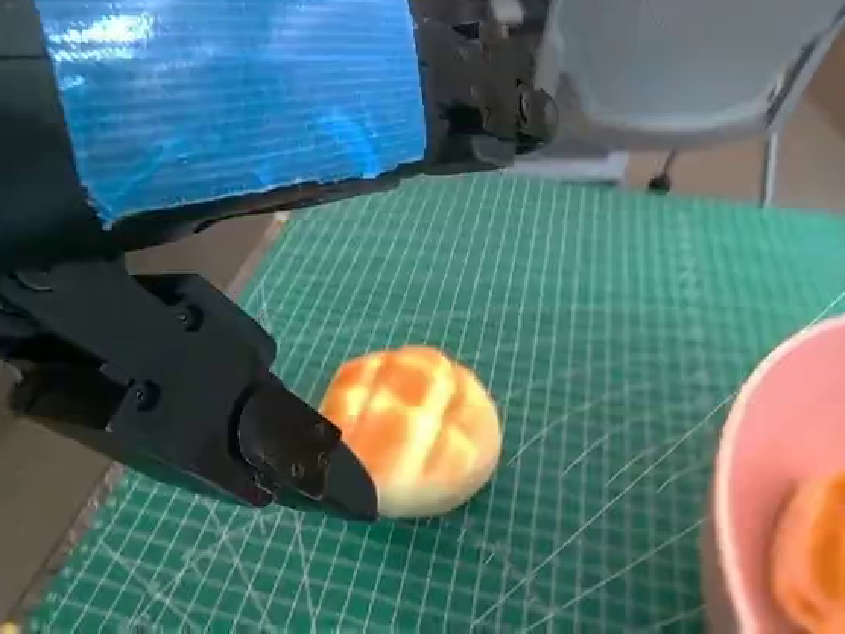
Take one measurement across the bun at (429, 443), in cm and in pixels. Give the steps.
True size ≈ 7.3 cm
Edge pixels: (375, 351), (464, 502)
Apparent size = √((464 - 375)² + (502 - 351)²) = 175 px
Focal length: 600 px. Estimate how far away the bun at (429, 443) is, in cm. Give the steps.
Distance from the camera = focal length · true size / apparent size = 600 · 7.3 / 175 = 25.0 cm
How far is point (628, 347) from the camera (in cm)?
32.2
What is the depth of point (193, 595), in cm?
22.9
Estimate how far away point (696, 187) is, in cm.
152.0
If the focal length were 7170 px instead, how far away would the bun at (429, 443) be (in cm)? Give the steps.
Distance from the camera = focal length · true size / apparent size = 7170 · 7.3 / 175 = 299.1 cm
